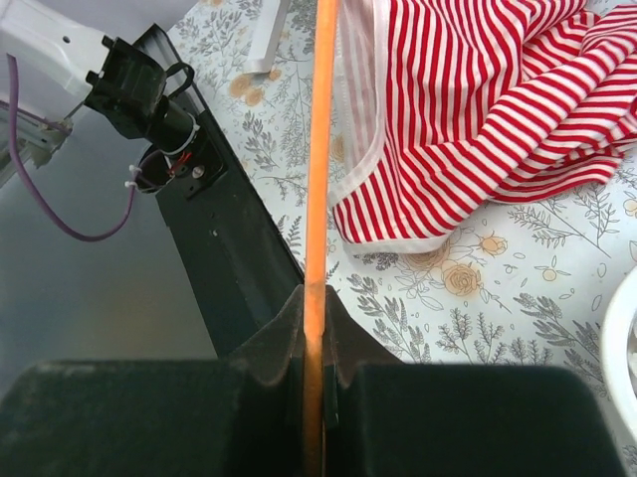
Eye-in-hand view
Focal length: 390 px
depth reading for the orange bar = 102mm
